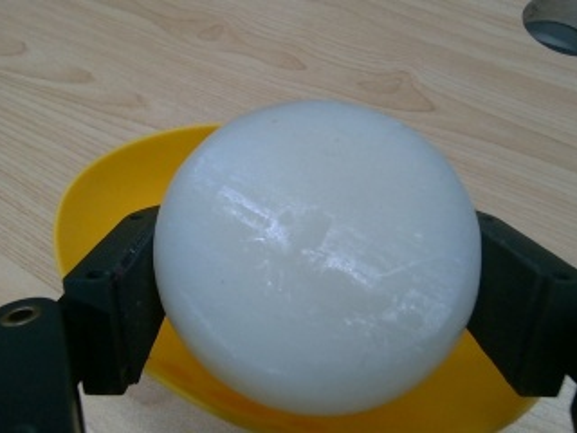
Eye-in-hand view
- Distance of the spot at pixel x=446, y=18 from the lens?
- 21.9 cm
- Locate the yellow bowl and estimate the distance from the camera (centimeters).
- x=112, y=193, 10.2 cm
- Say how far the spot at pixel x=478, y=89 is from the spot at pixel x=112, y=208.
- 17.9 cm
